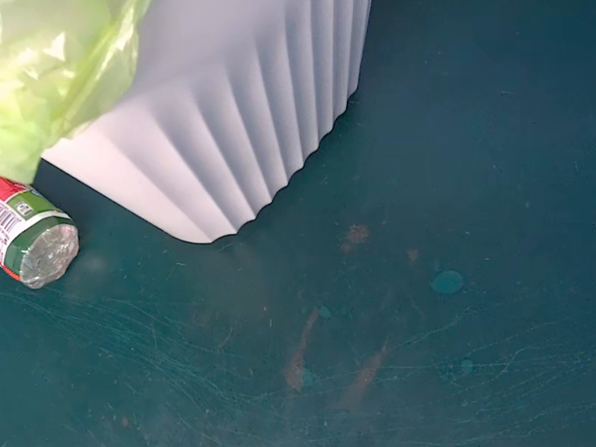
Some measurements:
Q1. which of point 329,101 and point 434,129 does the camera see from farther away
A1. Point 434,129 is deeper.

Q2. What's the distance from my viewpoint to point 321,57 (cm)?
A2. I'd say 27.5 centimetres.

Q3. How far is point 329,101 located from point 226,246 (cm)?
A3. Close to 12.8 centimetres.

Q4. What's the length of the vector from point 474,131 to point 434,129 (cm)?
A4. Somewhere around 2.7 centimetres.

Q5. Along the viewing direction, how far away is point 220,329 (cm)?
A5. 37.3 centimetres or so.

